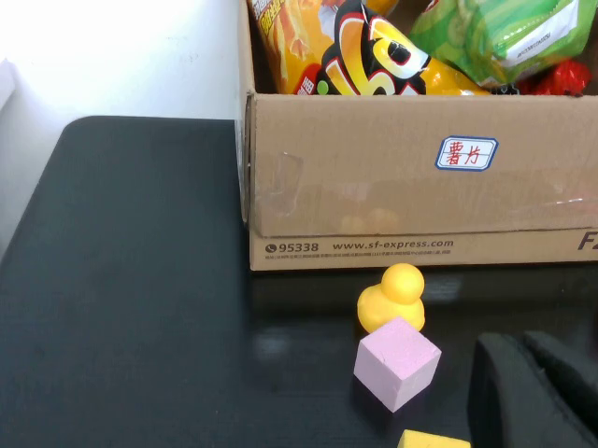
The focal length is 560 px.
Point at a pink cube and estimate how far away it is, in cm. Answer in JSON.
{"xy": [397, 359], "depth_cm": 34.5}
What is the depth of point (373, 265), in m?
0.452
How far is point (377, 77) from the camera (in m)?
0.367
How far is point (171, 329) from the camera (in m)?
0.392
